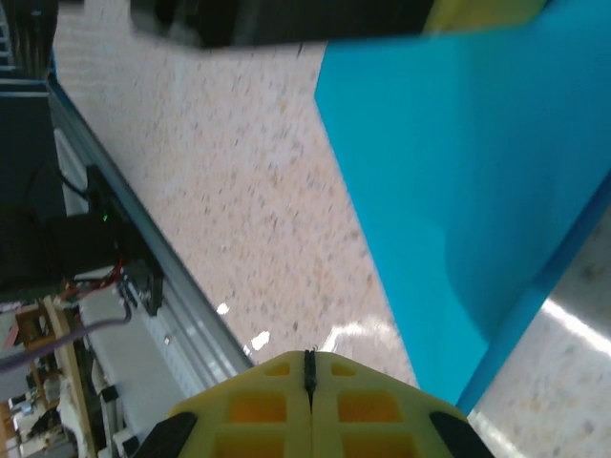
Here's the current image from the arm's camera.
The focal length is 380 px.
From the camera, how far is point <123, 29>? I'd estimate 28.3 cm.
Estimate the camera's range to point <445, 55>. The depth is 10.7 cm.
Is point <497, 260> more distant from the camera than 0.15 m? Nope.
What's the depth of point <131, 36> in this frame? Maybe 27.6 cm.
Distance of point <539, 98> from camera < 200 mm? Yep.
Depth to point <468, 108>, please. Depth: 10.6 cm.
